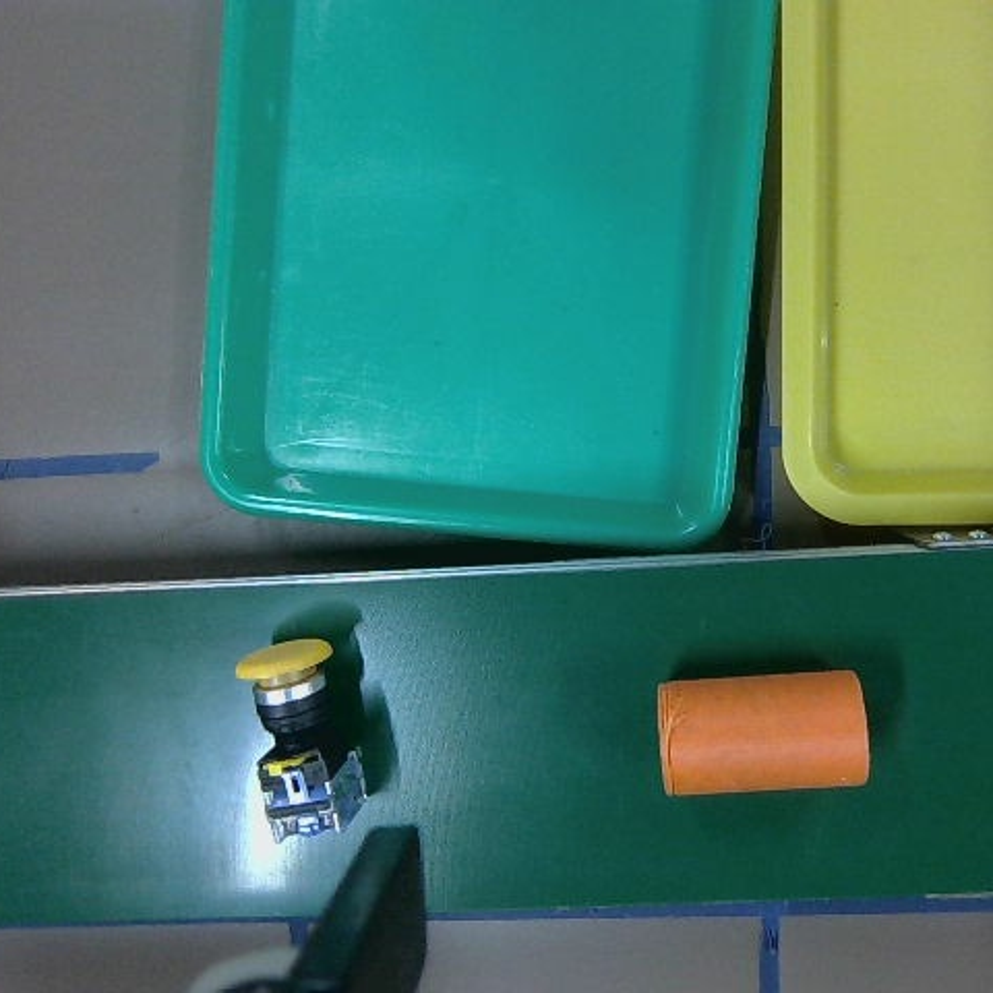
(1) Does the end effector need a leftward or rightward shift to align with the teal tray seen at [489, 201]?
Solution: left
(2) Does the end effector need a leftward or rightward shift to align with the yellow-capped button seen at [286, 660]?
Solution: left
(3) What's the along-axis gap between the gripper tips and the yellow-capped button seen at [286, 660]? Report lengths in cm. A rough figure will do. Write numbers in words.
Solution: twenty-four centimetres
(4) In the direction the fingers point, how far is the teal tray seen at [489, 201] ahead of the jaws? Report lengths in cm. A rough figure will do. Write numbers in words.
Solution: thirty-two centimetres
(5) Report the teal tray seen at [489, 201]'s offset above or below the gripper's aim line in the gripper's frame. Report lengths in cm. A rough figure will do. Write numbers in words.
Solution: seventeen centimetres up
